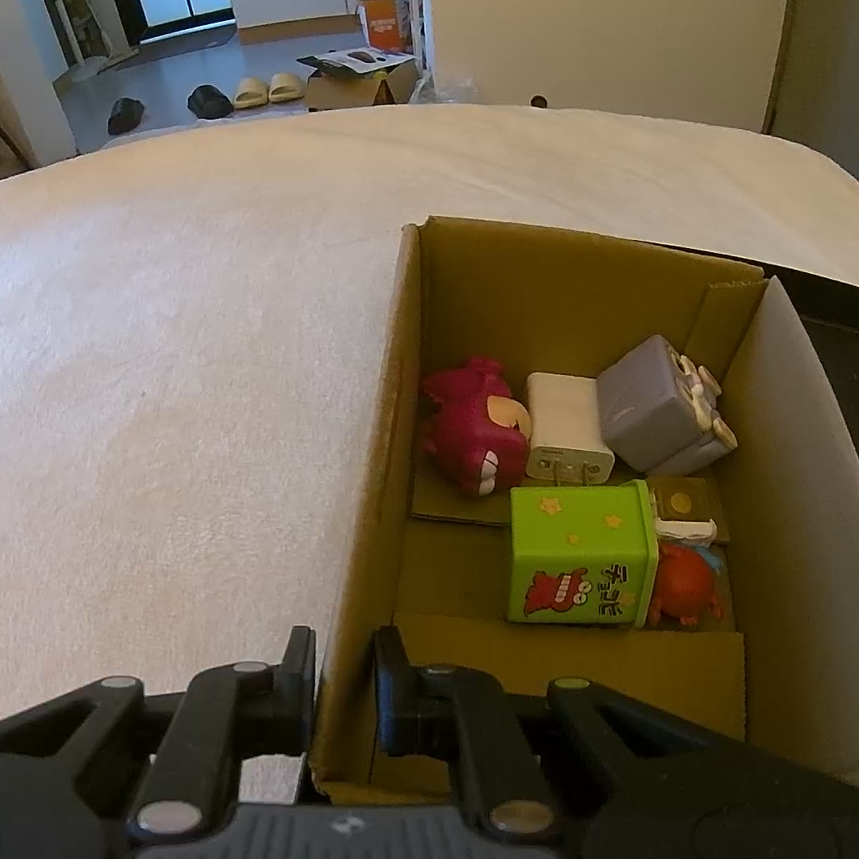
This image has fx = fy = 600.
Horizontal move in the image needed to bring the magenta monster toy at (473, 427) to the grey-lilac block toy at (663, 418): right.
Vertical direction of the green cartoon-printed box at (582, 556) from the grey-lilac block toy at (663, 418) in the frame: down
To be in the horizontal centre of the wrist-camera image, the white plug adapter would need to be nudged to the left.
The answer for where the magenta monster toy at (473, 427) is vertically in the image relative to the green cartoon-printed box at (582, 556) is up.
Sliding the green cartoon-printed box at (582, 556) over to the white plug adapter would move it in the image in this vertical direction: up.
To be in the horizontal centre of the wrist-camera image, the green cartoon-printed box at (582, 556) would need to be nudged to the left.
